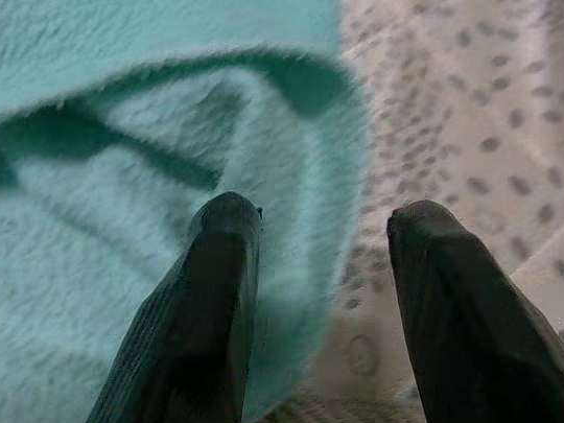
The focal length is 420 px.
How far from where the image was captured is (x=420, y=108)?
156 mm

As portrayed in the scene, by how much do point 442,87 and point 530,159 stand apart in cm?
4.2

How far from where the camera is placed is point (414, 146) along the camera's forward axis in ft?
0.49

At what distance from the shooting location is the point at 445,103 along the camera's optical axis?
0.521 ft

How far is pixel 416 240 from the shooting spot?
8.3 centimetres

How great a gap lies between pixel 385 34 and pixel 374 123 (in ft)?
0.14

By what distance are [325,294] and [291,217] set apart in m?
0.03

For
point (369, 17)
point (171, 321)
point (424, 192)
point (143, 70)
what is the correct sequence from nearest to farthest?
1. point (171, 321)
2. point (143, 70)
3. point (424, 192)
4. point (369, 17)

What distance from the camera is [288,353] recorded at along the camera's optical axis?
0.12 metres

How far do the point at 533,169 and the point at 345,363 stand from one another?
0.331 feet

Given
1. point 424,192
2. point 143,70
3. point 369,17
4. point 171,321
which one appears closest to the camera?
point 171,321

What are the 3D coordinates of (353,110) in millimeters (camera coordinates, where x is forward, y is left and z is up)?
(104, -18, 25)

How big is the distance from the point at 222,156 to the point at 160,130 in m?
0.02

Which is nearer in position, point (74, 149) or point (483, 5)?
point (74, 149)

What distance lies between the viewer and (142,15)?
122 mm

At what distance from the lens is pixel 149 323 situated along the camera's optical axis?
6.4cm

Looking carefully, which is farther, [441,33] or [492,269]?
[441,33]

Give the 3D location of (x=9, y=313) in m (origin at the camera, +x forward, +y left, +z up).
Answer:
(0.092, 0.057, -0.021)

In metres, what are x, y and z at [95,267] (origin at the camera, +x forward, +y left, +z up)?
(0.103, 0.044, -0.013)

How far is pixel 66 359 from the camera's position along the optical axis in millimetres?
98

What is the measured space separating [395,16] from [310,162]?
3.42 inches

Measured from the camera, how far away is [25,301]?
3.97 inches

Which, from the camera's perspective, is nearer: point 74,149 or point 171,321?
point 171,321
